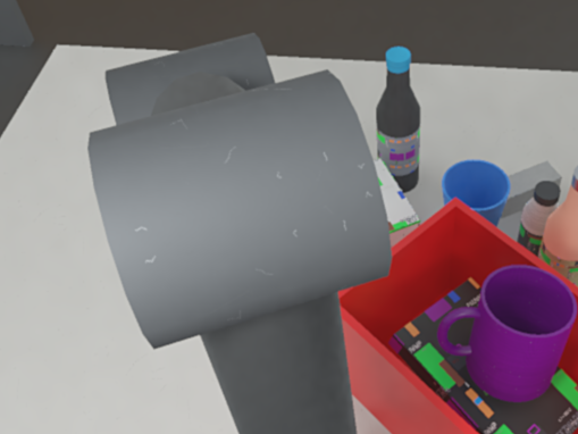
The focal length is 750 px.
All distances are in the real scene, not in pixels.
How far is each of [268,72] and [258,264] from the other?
0.726ft

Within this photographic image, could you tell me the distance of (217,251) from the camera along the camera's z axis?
280 millimetres

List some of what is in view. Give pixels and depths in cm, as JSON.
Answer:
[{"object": "bottle", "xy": [399, 122], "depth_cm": 96.8}, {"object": "mug", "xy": [510, 351], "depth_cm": 69.2}]

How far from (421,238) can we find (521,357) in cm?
18.6

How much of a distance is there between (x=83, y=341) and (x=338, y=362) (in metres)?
0.663

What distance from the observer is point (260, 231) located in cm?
28.0

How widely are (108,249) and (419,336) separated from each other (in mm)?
493

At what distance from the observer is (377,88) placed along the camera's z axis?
4.015 feet

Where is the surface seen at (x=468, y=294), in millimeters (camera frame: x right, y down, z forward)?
(201, 88, 833)

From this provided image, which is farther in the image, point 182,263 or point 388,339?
point 388,339

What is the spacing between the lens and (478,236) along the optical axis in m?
0.835

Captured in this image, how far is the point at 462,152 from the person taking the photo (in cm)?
111.3

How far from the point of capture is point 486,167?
3.128 ft

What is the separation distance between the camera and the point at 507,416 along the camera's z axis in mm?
750

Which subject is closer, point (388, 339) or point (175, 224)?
point (175, 224)

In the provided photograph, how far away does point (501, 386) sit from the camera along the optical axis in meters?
0.730

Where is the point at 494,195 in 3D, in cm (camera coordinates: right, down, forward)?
(27.0, -2.8, 97.0)
